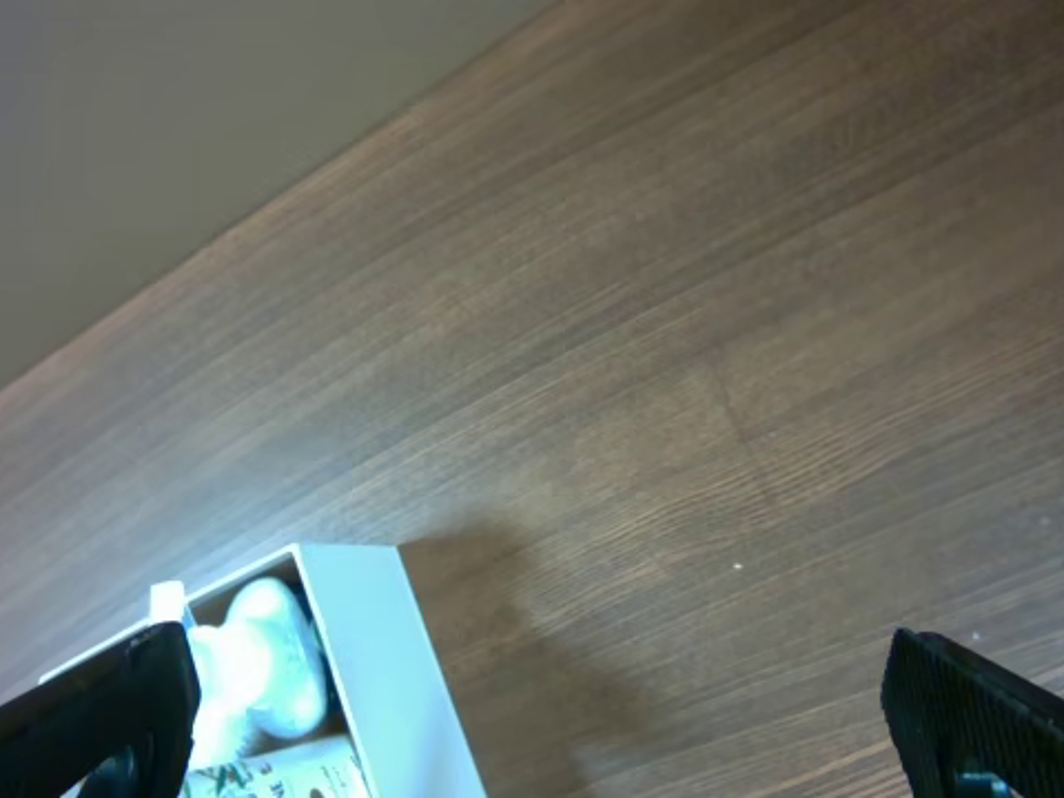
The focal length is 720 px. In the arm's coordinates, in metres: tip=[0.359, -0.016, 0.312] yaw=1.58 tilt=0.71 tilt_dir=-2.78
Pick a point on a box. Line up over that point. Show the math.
Box: at (404, 730)
Going straight down, the gripper lands at: (725, 590)
Error right in the image ≈ -0.161 m
Error up in the image ≈ -0.072 m
Image right, in the arm's axes = (cos(yaw), sin(yaw)) = (cos(1.58), sin(1.58)) = (-0.009, 1.000)
Image up, in the arm's axes = (-sin(yaw), cos(yaw)) = (-1.000, -0.009)
Move = error right * image right + error up * image up = -0.161 * (-0.009, 1.000) + (-0.072) * (-1.000, -0.009) = (0.073, -0.160) m
New position = tip + move = (0.359, -0.016) + (0.073, -0.160) = (0.432, -0.176) m
Length of the move = sqrt(0.073^2 + (-0.160)^2) = 0.176 m
Lined up before moving (within 0.02 m)? 0.176 >= 0.02, so no
